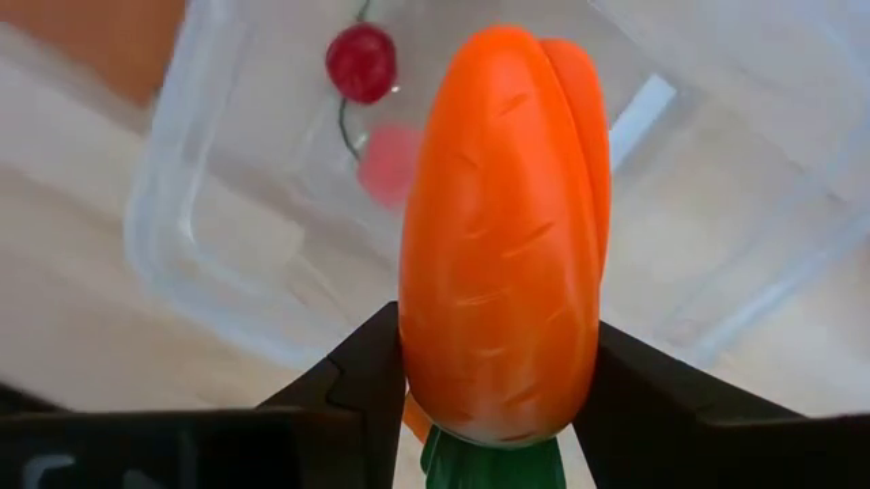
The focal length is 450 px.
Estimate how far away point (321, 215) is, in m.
0.197
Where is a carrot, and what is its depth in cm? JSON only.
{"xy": [499, 273], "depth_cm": 6.5}
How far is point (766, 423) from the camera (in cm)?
4.8
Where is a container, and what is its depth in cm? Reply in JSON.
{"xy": [264, 237], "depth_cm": 20.3}
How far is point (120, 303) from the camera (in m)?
0.225
